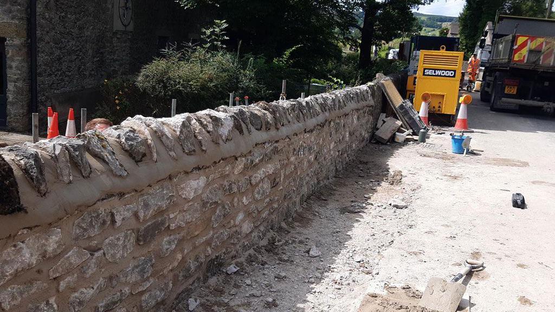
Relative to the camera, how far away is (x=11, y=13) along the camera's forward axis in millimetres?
10547

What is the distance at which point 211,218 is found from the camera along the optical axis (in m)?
3.88

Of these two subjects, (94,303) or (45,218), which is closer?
(45,218)

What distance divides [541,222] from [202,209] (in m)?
4.55

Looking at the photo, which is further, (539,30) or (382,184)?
(539,30)

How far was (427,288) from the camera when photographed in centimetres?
409

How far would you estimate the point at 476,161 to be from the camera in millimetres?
9688

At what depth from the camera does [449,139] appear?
11.8 m

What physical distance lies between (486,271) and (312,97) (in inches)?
122

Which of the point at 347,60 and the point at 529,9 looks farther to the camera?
the point at 529,9

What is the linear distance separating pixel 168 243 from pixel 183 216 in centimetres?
23

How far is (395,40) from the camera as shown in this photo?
4741cm

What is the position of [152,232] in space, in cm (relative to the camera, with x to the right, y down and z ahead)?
(-78, 48, 316)

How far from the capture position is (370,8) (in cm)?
1969

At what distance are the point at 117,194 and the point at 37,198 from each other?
573 millimetres

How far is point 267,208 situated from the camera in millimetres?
4977

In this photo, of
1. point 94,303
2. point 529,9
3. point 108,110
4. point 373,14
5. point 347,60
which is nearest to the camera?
point 94,303

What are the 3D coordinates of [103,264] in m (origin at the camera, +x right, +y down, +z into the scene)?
(-0.94, 0.59, 2.74)

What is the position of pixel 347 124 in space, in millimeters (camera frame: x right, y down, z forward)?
(1150, -524, 8328)

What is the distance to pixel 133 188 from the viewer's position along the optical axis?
291 cm

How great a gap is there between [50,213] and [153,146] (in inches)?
36.4

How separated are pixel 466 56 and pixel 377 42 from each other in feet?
63.1

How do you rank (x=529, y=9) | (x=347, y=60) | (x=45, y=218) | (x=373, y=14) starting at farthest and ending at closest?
(x=529, y=9) → (x=347, y=60) → (x=373, y=14) → (x=45, y=218)
